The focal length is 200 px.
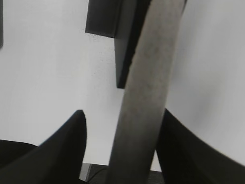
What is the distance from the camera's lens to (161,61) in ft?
0.237

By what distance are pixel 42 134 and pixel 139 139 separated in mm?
217

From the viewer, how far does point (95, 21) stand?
0.194m

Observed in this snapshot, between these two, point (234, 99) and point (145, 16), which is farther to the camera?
point (234, 99)

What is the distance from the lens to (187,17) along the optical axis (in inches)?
7.90

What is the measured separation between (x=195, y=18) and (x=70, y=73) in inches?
5.84

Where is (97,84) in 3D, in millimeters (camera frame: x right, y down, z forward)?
(-30, -9, 233)

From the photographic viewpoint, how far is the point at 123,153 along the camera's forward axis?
8.5 centimetres

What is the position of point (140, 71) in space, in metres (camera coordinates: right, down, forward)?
(0.007, -0.008, 0.075)

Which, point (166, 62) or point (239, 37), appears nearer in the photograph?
point (166, 62)

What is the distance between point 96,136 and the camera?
0.887ft

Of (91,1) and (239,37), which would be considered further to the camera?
(239,37)

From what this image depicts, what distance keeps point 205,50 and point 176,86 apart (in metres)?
0.052

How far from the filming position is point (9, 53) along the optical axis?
20.9 cm

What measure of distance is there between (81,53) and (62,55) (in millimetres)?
21

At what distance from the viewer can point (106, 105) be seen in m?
0.247

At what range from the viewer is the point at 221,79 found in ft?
0.780
